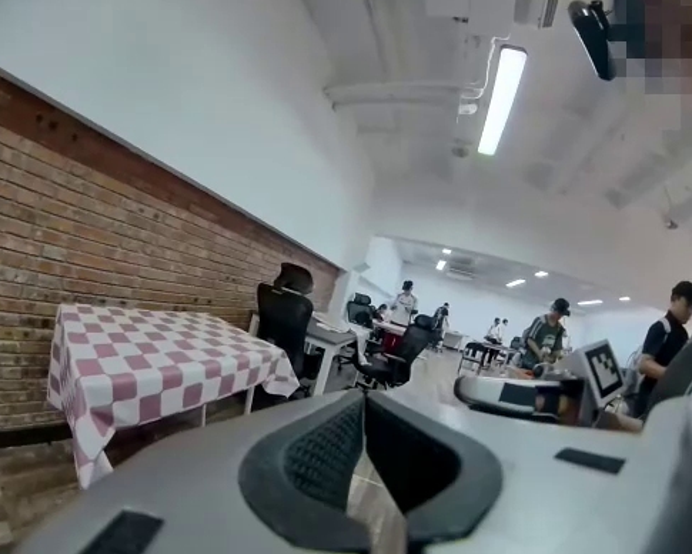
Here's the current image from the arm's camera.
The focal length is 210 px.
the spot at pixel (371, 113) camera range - 2.10 meters
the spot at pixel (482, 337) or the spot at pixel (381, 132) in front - the spot at pixel (381, 132)
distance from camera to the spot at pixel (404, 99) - 1.53 meters
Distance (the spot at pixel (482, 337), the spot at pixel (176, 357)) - 5.94 meters
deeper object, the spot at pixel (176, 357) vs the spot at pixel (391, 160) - the spot at pixel (391, 160)
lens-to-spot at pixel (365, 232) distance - 3.36 meters
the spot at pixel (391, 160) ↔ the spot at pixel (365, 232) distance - 1.17 meters
